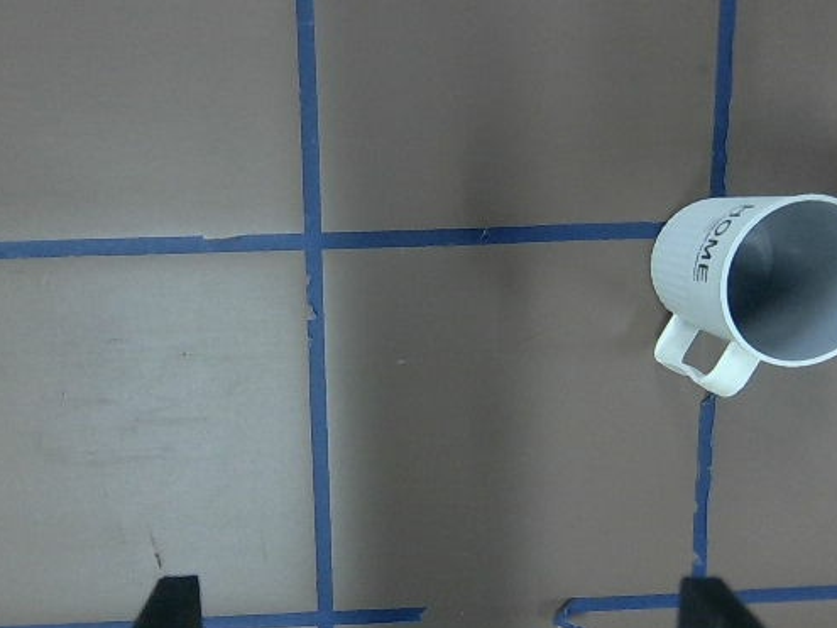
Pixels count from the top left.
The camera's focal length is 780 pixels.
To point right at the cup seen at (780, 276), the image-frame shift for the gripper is up.
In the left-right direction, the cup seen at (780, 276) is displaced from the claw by 22.3 cm right.
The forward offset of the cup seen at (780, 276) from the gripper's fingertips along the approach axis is 29.8 cm.
